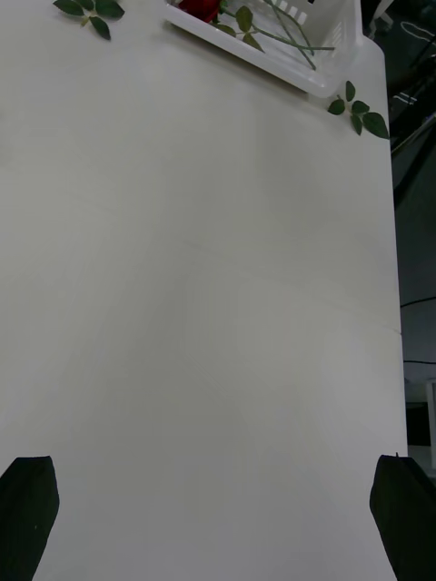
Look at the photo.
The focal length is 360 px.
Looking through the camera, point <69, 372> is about 33.3 cm away.
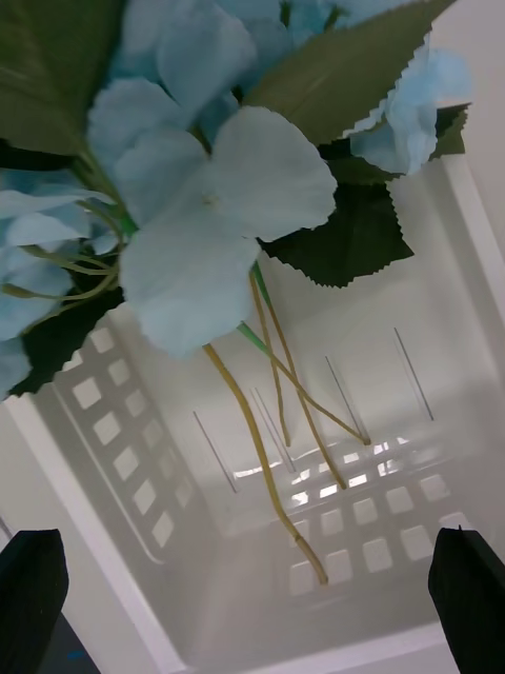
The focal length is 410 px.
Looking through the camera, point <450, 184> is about 23.8 cm away.
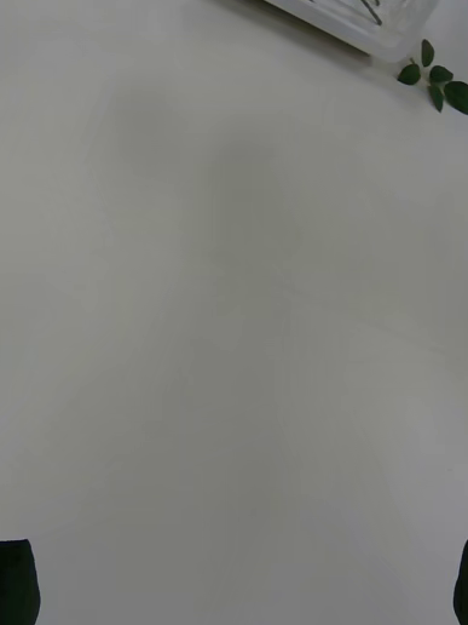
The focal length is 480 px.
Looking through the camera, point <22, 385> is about 34.2 cm away.
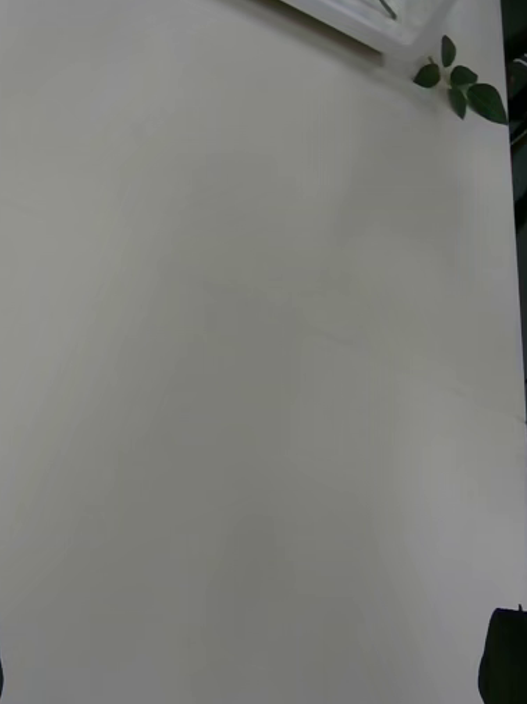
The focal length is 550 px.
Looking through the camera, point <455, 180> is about 64.6 cm away.
